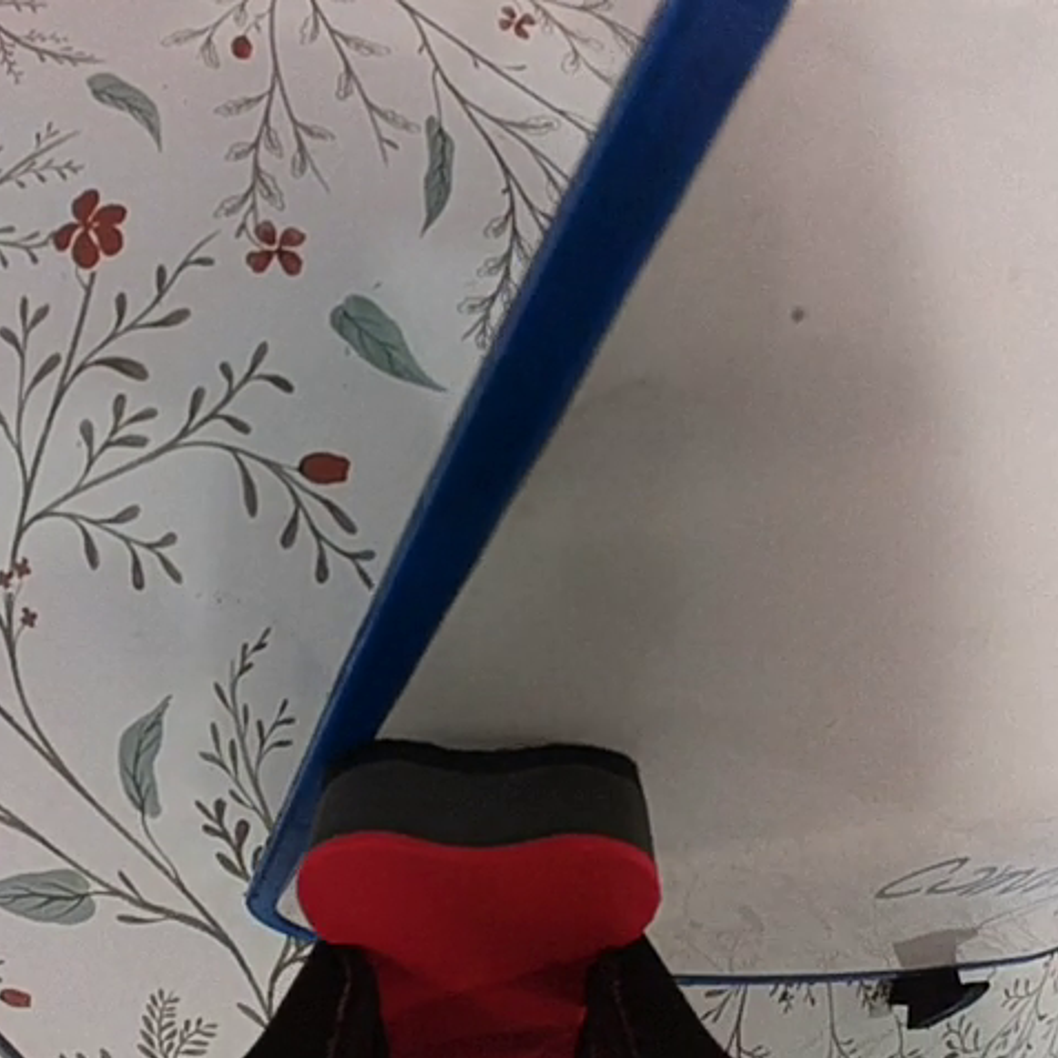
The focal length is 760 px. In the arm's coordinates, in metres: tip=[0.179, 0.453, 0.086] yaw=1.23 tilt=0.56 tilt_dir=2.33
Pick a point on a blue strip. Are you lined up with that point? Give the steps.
Blue strip: pixel (702, 45)
Where the gripper would land: (482, 915)
Error right in the picture ≈ -0.004 m
Error up in the picture ≈ 0.076 m
Picture right, in the arm's axes = (cos(yaw), sin(yaw)) = (cos(1.23), sin(1.23)) = (0.334, 0.942)
Picture up, in the arm's axes = (-sin(yaw), cos(yaw)) = (-0.942, 0.334)
Move = error right × picture right + error up × picture up = -0.004 × (0.334, 0.942) + 0.076 × (-0.942, 0.334) = (-0.073, 0.022) m
Target = tip + move = (0.179, 0.453) + (-0.073, 0.022) = (0.106, 0.475) m
Distance to move = √((-0.073)² + 0.022²) = 0.076 m
Lined up (within 0.02 m)? 0.076 ≥ 0.02, so no
